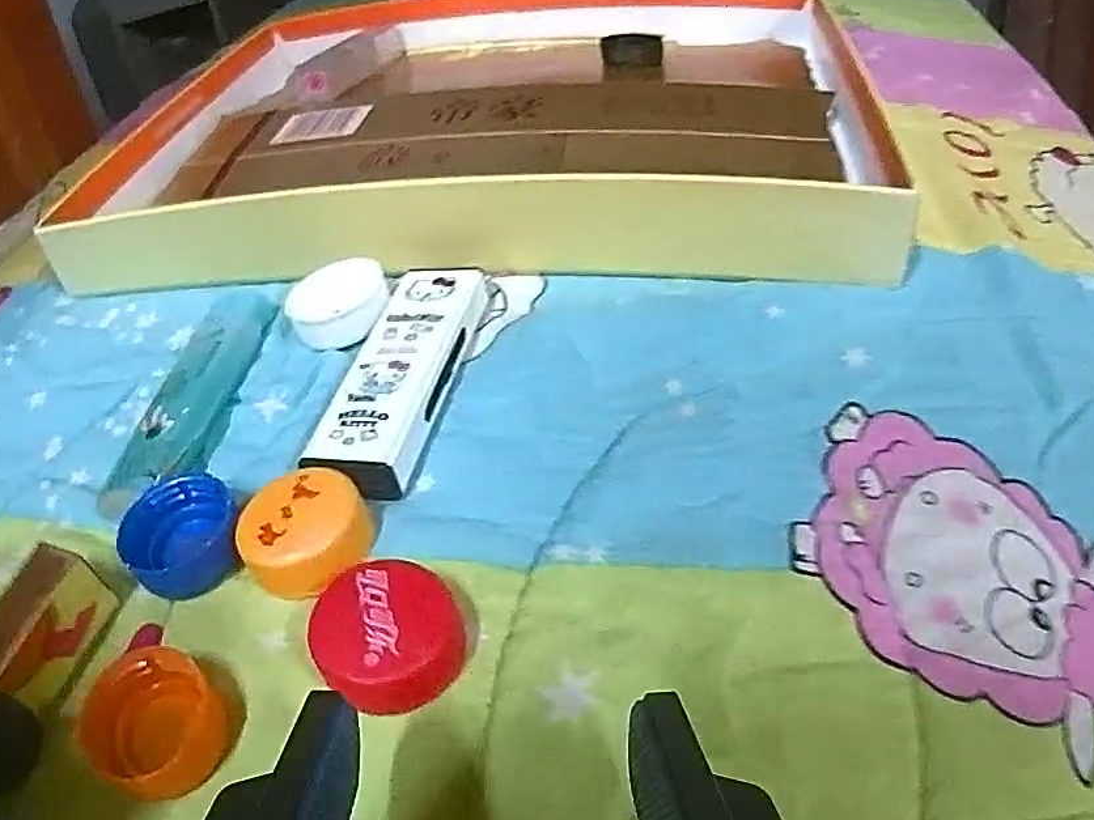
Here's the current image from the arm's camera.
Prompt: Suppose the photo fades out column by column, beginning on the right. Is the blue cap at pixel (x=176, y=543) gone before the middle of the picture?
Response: no

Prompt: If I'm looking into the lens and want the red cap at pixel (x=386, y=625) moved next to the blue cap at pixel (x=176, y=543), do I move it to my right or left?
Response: right

